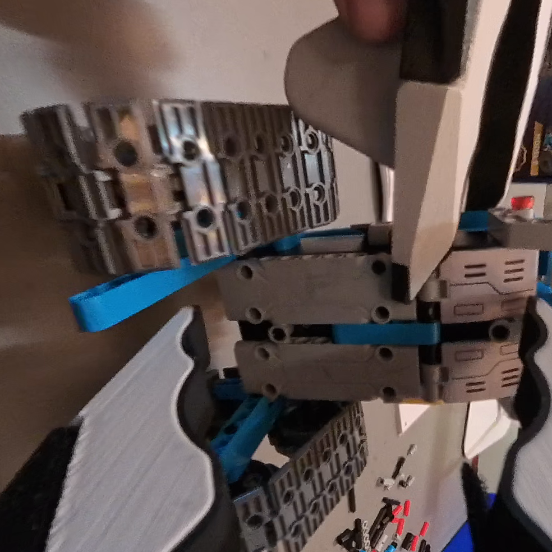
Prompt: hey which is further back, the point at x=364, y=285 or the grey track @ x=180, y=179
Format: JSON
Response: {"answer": "point at x=364, y=285"}

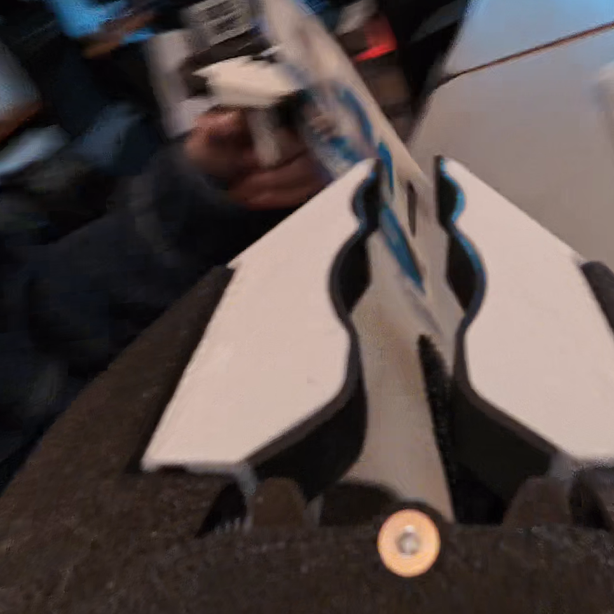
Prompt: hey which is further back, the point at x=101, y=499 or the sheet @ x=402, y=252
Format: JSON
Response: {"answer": "sheet @ x=402, y=252"}

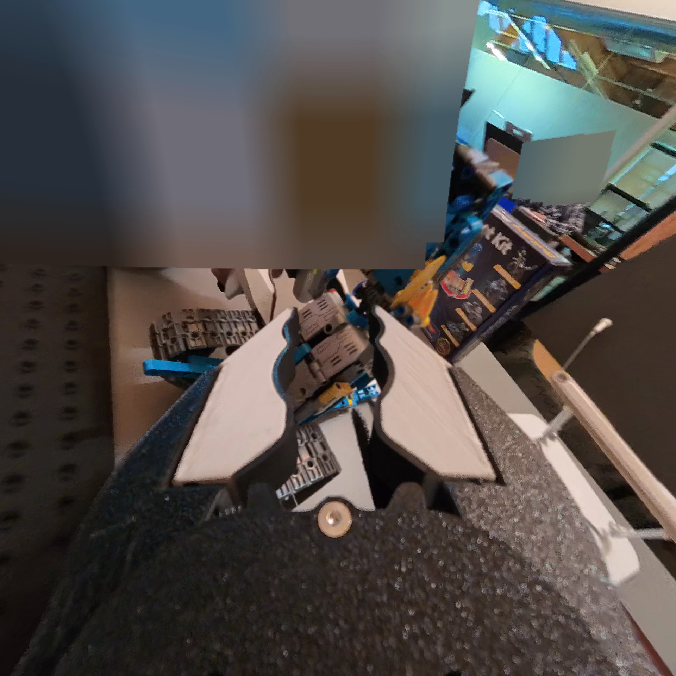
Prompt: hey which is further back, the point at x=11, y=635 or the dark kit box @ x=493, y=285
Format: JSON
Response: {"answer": "dark kit box @ x=493, y=285"}

